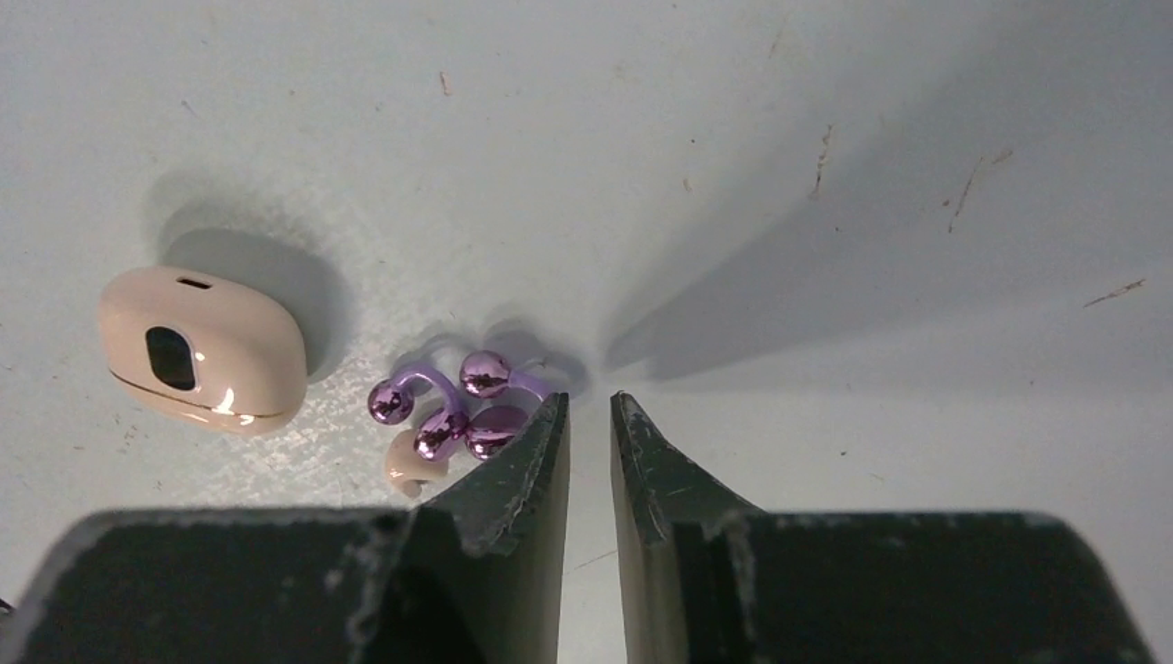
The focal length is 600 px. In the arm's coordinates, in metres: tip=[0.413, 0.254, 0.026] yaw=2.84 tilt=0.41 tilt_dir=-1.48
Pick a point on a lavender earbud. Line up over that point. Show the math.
Lavender earbud: pixel (389, 400)
Going straight down, the gripper lands at: (595, 381)
Gap right in the picture ≈ -0.055 m
Gap up in the picture ≈ -0.007 m
Picture right, in the arm's axes = (cos(yaw), sin(yaw)) = (cos(2.84), sin(2.84)) = (-0.955, 0.297)
Picture up, in the arm's axes = (-sin(yaw), cos(yaw)) = (-0.297, -0.955)
Move = gap right * picture right + gap up * picture up = -0.055 * (-0.955, 0.297) + (-0.007) * (-0.297, -0.955) = (0.055, -0.010) m
Goal = tip + move = (0.413, 0.254) + (0.055, -0.010) = (0.468, 0.244) m
Distance to move = sqrt(0.055^2 + (-0.010)^2) = 0.056 m
Lined up already (within 0.02 m)? 0.056 >= 0.02, so no
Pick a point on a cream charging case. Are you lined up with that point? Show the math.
Cream charging case: pixel (201, 339)
Going straight down, the gripper lands at: (595, 381)
Gap right in the picture ≈ -0.096 m
Gap up in the picture ≈ 0.015 m
Picture right, in the arm's axes = (cos(yaw), sin(yaw)) = (cos(2.84), sin(2.84)) = (-0.955, 0.297)
Picture up, in the arm's axes = (-sin(yaw), cos(yaw)) = (-0.297, -0.955)
Move = gap right * picture right + gap up * picture up = -0.096 * (-0.955, 0.297) + 0.015 * (-0.297, -0.955) = (0.087, -0.043) m
Goal = tip + move = (0.413, 0.254) + (0.087, -0.043) = (0.500, 0.211) m
Distance to move = sqrt(0.087^2 + (-0.043)^2) = 0.097 m
Lined up (within 0.02 m)? 0.097 >= 0.02, so no
